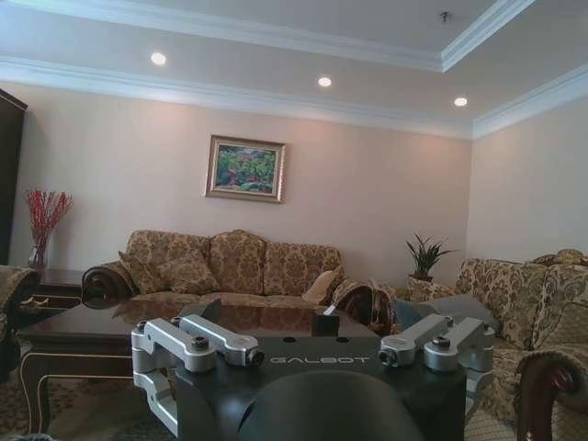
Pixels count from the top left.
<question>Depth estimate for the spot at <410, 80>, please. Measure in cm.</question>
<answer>324 cm</answer>
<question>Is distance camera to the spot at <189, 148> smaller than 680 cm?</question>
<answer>Yes</answer>
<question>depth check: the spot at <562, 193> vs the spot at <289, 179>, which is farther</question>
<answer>The spot at <289, 179></answer>
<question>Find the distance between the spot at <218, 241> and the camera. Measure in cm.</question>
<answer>344 cm</answer>
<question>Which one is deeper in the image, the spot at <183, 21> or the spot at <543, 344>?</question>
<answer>The spot at <183, 21></answer>
